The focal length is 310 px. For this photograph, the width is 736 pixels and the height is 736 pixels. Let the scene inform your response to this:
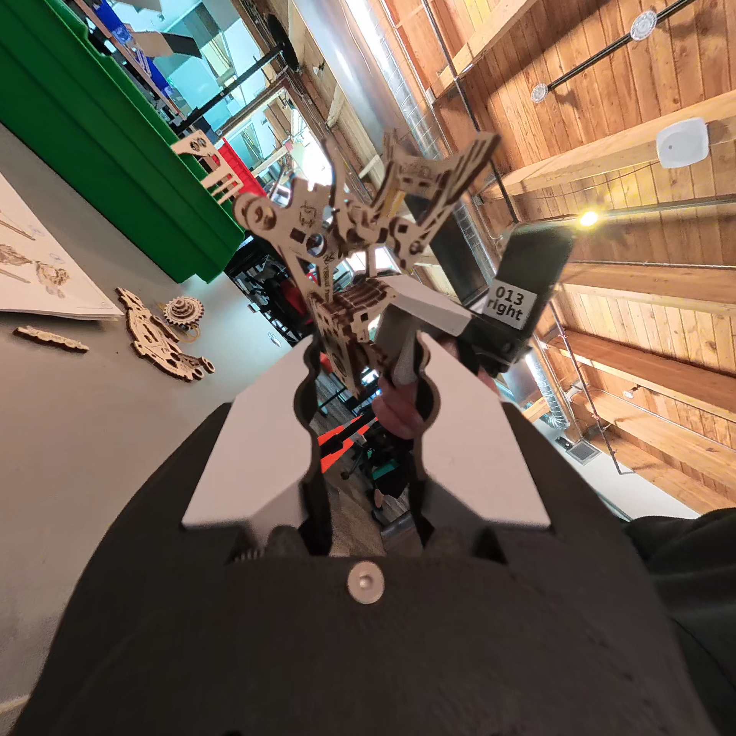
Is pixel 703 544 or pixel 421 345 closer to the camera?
pixel 421 345

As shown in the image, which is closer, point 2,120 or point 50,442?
point 50,442

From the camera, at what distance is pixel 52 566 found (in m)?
0.112

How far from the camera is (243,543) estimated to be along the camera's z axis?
6.2 cm

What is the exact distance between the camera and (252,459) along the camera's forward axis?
0.074 metres

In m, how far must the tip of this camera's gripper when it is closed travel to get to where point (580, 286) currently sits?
4.067

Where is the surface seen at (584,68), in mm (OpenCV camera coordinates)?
(1606, -2224, 2296)

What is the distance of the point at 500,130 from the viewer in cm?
339.2

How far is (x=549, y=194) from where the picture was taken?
3.399 metres

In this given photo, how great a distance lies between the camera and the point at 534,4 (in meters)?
2.382

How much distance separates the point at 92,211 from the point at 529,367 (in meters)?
5.270

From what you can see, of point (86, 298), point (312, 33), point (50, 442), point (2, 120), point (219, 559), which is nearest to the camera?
point (219, 559)

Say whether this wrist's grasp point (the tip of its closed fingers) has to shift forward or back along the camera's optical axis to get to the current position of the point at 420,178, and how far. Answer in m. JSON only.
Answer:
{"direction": "back", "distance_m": 0.042}

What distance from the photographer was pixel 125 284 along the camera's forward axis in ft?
0.903

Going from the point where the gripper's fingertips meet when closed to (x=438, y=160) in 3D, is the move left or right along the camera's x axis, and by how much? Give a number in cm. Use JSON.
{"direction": "right", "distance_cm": 2.3}

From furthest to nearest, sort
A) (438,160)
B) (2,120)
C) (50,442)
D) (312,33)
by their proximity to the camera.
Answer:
(312,33)
(2,120)
(50,442)
(438,160)

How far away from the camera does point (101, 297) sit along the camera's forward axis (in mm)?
214

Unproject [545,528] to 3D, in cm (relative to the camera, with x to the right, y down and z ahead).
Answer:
(3.5, 3.2, 6.1)

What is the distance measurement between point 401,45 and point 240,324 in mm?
4044

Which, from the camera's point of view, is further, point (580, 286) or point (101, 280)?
point (580, 286)

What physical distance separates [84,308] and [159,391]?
6.8 cm

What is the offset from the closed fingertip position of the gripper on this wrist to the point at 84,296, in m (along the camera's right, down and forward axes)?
(-0.186, -0.031, 0.051)

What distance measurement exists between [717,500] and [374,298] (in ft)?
20.145

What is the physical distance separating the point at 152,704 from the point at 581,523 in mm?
73

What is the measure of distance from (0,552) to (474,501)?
6.03 inches

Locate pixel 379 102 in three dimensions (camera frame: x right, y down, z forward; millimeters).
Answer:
(136, -3077, 3579)

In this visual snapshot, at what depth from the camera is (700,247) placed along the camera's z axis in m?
2.527
